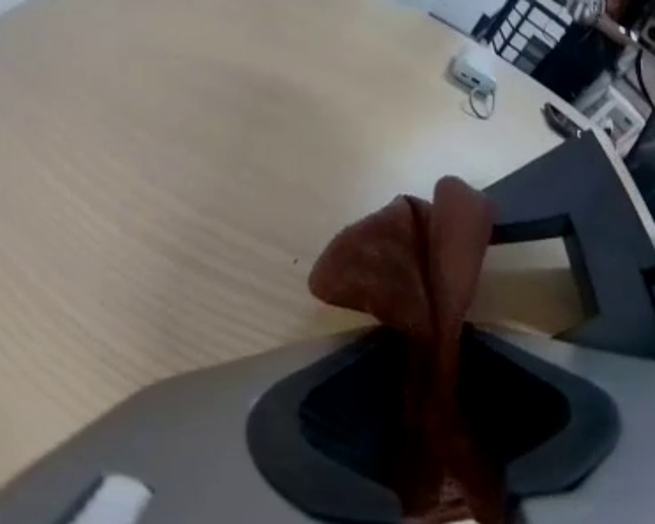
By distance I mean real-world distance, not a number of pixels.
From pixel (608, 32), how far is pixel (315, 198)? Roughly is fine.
~1472 millimeters
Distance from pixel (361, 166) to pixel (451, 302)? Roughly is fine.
~123 millimeters
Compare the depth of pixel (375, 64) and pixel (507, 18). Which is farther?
Pixel (507, 18)
